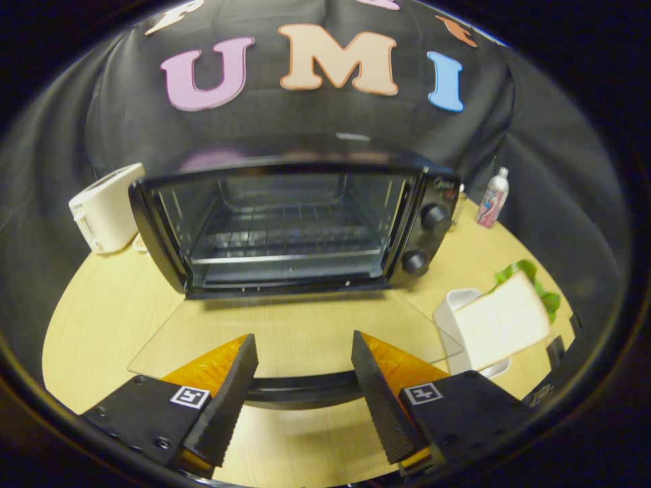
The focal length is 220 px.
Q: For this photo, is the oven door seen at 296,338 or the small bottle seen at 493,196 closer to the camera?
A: the oven door
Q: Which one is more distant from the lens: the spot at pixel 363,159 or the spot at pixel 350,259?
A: the spot at pixel 350,259
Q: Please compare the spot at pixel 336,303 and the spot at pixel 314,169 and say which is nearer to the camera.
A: the spot at pixel 314,169
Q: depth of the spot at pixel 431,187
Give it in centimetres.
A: approx. 20.1 cm
